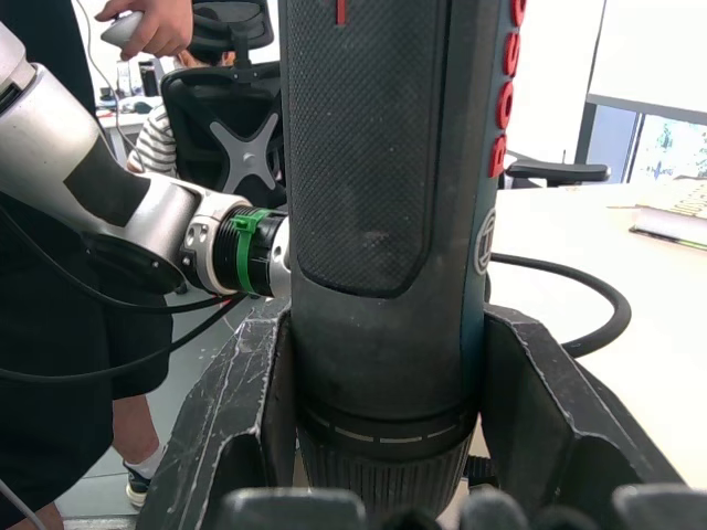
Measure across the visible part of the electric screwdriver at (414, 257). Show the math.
Actual size ≈ 3.4 cm
Opposite edges: (291, 257), (489, 257)
Size in the image = 489 - 291 = 198 px
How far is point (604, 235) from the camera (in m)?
0.51
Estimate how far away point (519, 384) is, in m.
0.07
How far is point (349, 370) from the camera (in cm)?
7.4
